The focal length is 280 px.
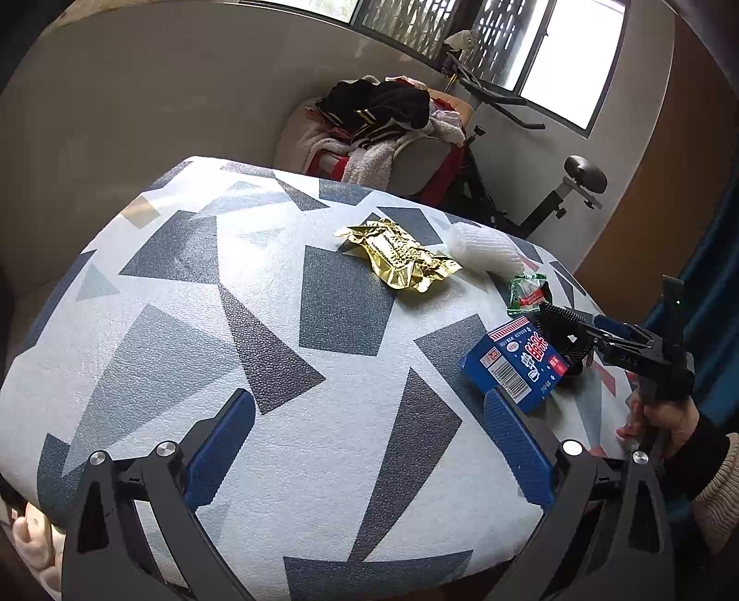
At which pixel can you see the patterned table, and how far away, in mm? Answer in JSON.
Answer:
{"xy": [194, 333], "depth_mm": 189}

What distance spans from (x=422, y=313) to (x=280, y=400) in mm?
171

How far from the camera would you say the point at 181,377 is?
0.526 ft

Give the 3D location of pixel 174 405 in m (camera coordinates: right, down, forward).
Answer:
(-0.125, 0.063, 0.145)

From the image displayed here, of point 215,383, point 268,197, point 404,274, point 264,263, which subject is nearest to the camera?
point 215,383

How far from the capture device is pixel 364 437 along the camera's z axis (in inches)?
6.92

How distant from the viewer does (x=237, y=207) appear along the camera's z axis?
0.34 metres

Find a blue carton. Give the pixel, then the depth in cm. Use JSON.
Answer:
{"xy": [515, 365], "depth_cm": 21.2}

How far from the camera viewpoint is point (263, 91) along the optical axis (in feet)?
2.63

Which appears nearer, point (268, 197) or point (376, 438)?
point (376, 438)

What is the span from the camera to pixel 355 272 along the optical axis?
0.31m

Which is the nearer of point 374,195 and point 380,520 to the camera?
point 380,520

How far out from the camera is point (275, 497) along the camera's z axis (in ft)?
0.42

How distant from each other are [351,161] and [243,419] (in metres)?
0.88

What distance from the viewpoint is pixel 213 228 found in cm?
28.9

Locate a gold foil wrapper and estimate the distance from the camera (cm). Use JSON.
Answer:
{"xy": [400, 254], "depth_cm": 31.9}

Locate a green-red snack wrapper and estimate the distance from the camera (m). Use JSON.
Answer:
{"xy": [527, 294], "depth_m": 0.346}

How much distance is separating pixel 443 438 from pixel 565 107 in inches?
69.32

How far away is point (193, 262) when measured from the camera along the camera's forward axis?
0.24m

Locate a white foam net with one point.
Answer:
[483,250]

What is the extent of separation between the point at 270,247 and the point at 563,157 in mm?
1425

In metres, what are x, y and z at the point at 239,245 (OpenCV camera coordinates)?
(-0.138, -0.067, 0.281)
